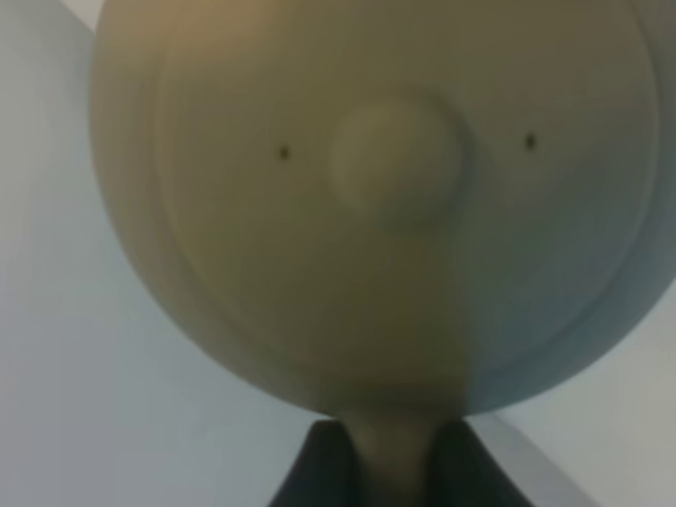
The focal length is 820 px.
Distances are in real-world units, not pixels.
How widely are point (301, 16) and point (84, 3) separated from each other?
0.273 m

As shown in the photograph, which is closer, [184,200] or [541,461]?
[184,200]

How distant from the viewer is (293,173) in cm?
9.5

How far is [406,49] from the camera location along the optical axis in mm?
89

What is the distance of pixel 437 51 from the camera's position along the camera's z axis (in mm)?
89

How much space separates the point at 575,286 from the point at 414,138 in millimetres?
28

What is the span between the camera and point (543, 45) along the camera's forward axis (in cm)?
8.9

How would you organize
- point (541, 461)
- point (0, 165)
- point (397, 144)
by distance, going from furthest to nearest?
point (541, 461) > point (0, 165) > point (397, 144)

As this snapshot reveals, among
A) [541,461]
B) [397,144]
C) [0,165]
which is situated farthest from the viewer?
[541,461]

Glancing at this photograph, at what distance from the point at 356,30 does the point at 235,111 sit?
1.7 cm

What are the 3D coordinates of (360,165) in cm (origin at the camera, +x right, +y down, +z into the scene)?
(0.3, -1.0, 9.3)

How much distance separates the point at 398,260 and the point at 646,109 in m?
0.034

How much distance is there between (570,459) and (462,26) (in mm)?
397

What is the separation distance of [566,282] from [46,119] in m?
0.297

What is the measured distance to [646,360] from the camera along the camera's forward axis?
35.4cm

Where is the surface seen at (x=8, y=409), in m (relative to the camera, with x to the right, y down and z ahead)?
(-0.148, 0.070, 0.384)

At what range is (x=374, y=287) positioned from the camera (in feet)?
0.324

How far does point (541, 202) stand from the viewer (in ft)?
0.311

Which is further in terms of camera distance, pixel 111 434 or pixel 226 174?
pixel 111 434

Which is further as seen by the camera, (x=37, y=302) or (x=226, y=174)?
(x=37, y=302)

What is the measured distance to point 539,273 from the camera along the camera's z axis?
0.098 m

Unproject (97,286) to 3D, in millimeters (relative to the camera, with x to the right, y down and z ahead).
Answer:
(-107, 15, 374)

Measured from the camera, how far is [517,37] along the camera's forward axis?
8.9cm
